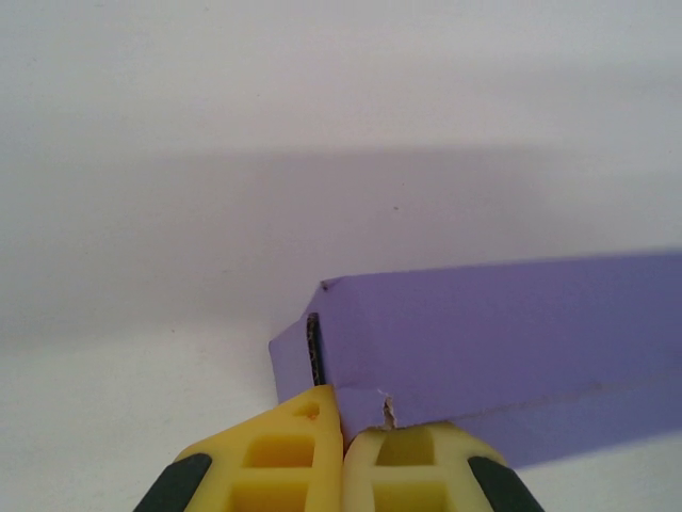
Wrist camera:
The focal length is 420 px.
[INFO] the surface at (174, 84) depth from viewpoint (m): 0.198
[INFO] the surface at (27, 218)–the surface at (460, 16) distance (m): 0.248
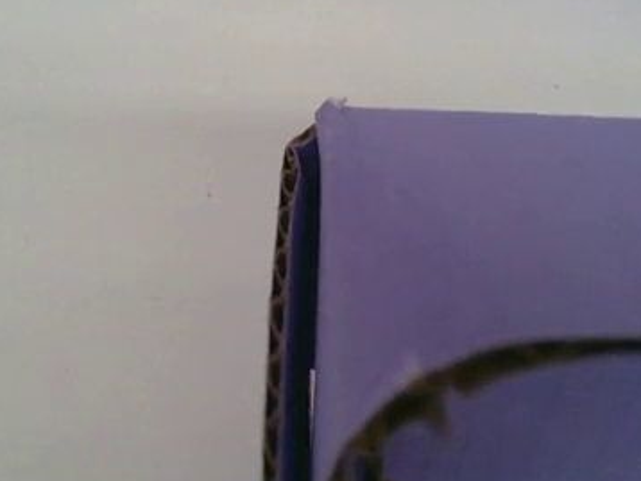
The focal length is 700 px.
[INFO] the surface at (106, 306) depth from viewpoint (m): 0.258
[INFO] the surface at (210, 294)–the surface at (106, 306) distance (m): 0.039
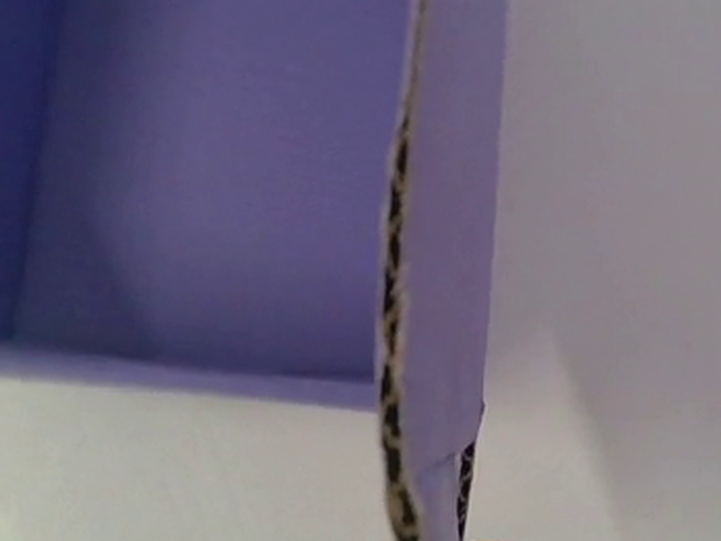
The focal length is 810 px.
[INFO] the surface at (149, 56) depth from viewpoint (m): 0.234
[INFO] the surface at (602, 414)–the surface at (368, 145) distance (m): 0.098
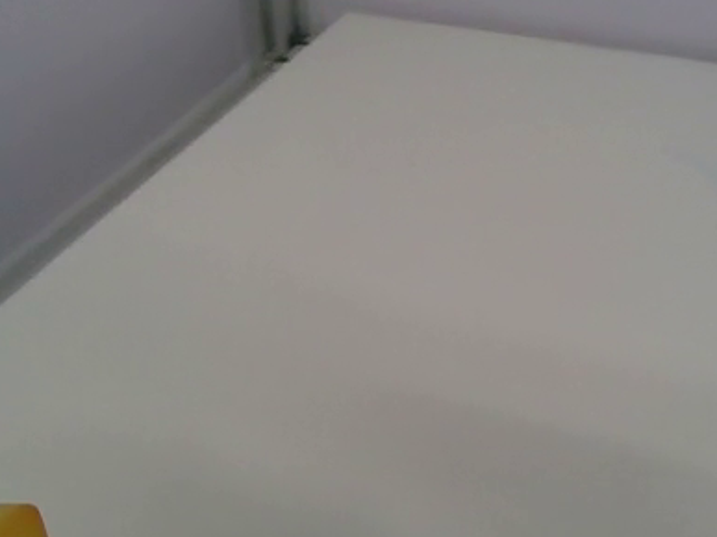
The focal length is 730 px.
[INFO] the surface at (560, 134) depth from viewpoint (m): 0.368
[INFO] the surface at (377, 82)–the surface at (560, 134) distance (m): 0.116
